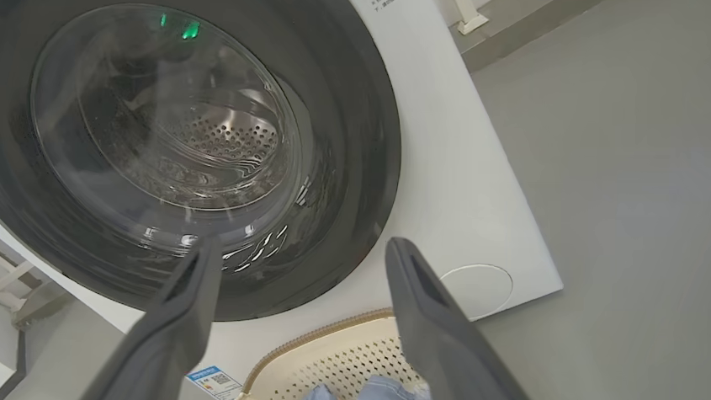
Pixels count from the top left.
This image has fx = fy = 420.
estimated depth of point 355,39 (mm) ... 316
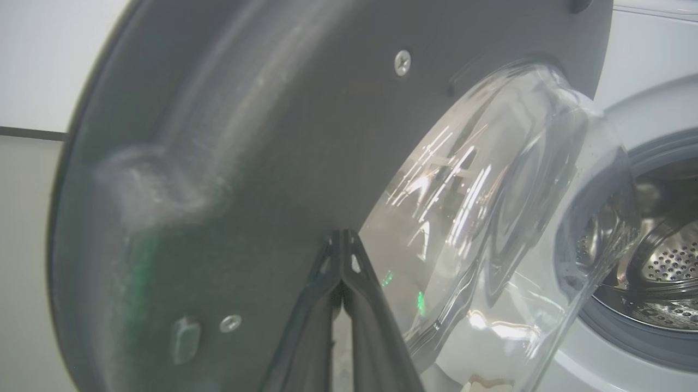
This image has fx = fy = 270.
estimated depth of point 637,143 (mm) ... 294
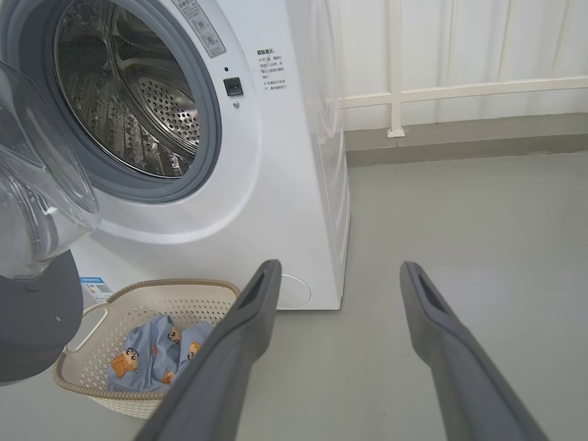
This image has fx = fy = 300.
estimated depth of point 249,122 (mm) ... 426
